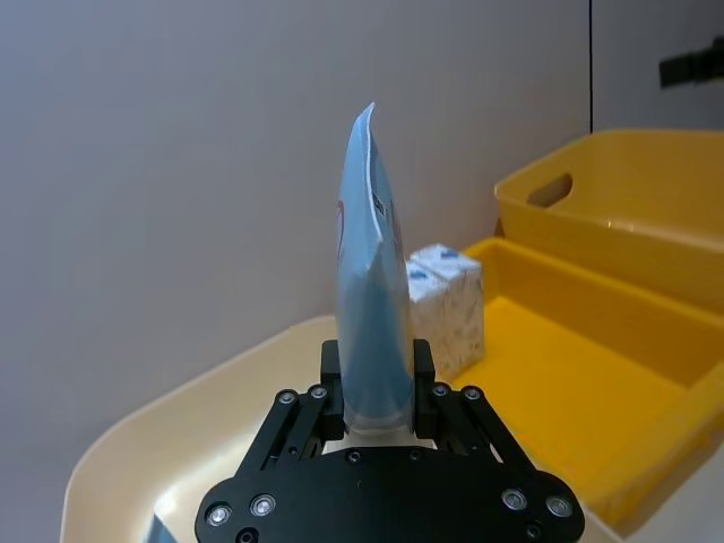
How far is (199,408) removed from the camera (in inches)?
14.76

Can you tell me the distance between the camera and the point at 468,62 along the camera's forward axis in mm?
408

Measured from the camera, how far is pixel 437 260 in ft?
1.27

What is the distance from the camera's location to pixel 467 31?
0.40 meters

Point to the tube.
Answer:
[373, 284]

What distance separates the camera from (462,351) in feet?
1.29

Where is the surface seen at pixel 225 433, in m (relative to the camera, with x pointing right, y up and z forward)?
(-0.119, -0.142, 0.392)

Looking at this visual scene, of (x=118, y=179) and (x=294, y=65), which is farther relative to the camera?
(x=294, y=65)

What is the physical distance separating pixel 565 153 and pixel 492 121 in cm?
11.7

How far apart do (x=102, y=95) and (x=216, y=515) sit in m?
0.28

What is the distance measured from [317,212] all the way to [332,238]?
0.095ft

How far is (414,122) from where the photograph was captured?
0.40 m

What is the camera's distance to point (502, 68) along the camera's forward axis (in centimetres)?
42.9

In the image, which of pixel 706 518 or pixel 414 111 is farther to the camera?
pixel 414 111

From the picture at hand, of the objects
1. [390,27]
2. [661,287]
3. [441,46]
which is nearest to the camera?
[661,287]

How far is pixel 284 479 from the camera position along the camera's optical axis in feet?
0.38

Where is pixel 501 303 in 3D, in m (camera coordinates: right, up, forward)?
(0.151, -0.032, 0.477)

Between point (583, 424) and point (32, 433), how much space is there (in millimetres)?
412
